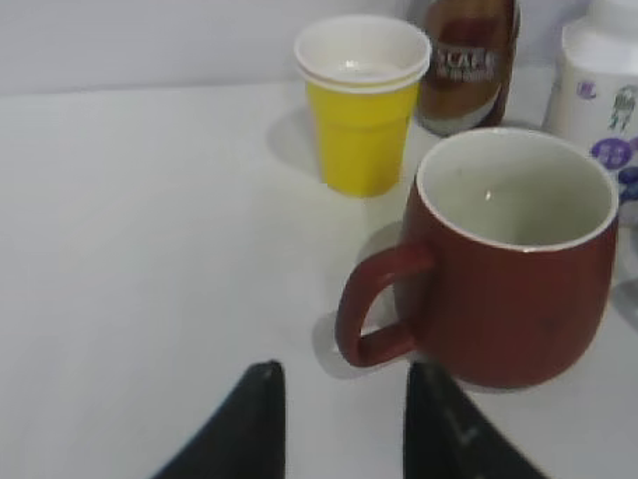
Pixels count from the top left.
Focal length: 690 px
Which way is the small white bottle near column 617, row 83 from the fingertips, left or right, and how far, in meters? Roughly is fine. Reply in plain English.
Should be 0.13 m to the right.
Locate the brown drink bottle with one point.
column 470, row 20
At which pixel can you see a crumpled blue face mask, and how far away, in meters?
No crumpled blue face mask in view, so I can't say.
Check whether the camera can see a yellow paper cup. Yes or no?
yes
